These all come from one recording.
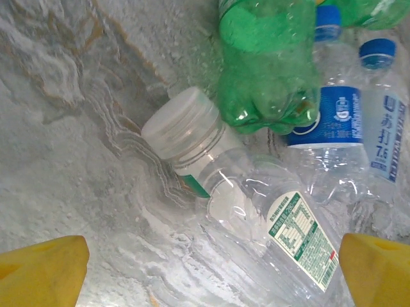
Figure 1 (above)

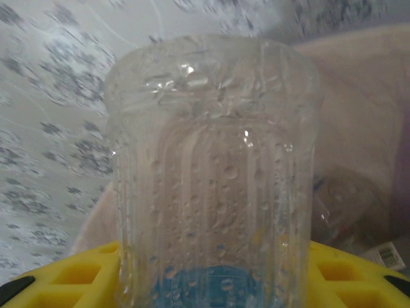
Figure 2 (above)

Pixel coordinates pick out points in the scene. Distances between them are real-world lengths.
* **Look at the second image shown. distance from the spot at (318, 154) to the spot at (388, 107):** 7.3 cm
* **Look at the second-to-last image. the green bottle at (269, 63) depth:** 13.6 cm
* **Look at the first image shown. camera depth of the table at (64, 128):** 12.9 cm
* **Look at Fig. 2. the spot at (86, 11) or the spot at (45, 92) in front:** the spot at (86, 11)
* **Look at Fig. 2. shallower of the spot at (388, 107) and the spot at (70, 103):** the spot at (388, 107)
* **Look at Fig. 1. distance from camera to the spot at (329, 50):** 19.3 cm
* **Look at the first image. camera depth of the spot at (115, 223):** 14.4 cm
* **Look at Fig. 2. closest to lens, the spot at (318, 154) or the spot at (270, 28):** the spot at (270, 28)
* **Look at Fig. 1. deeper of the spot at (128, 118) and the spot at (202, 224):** the spot at (202, 224)
